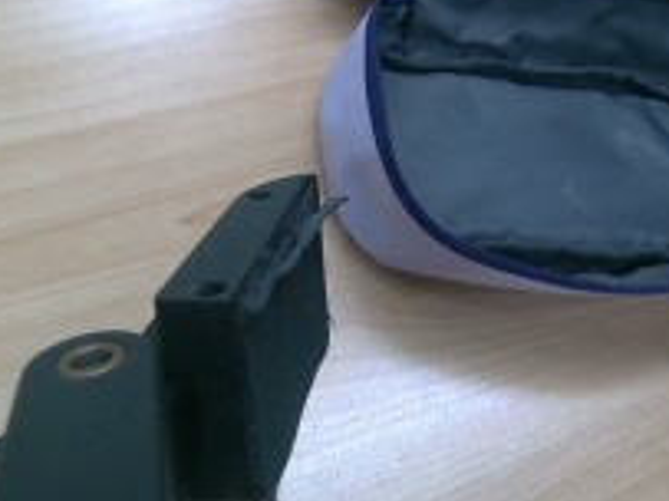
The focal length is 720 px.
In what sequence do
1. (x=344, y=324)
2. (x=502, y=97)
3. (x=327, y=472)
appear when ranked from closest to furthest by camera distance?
(x=327, y=472) < (x=344, y=324) < (x=502, y=97)

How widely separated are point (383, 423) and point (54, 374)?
5.85 inches

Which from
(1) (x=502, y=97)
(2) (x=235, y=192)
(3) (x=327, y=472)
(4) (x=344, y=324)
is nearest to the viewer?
(3) (x=327, y=472)

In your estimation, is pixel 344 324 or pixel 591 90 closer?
pixel 344 324

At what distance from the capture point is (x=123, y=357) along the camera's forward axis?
0.257 feet

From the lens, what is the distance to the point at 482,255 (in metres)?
0.204

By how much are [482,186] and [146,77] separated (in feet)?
0.418

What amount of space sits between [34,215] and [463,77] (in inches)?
6.29

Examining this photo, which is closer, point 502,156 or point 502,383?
point 502,383

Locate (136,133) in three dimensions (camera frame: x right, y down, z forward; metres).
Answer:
(-0.066, -0.040, 0.260)

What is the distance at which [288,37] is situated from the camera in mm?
295

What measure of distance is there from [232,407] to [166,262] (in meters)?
0.158

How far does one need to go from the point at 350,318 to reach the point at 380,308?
0.010 meters

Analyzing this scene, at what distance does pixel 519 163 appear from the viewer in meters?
0.266

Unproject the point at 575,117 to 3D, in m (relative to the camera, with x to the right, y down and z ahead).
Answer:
(0.100, -0.056, 0.284)

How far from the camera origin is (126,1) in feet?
0.963

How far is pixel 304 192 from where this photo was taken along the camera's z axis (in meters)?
0.106

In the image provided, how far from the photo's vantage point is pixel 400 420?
214 millimetres

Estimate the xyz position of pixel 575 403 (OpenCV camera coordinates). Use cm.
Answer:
(7.8, 5.0, 22.3)

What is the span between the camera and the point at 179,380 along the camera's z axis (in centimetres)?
8.1

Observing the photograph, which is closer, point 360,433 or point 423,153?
point 360,433

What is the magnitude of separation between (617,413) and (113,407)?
0.193 meters

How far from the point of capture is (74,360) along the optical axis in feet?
0.259
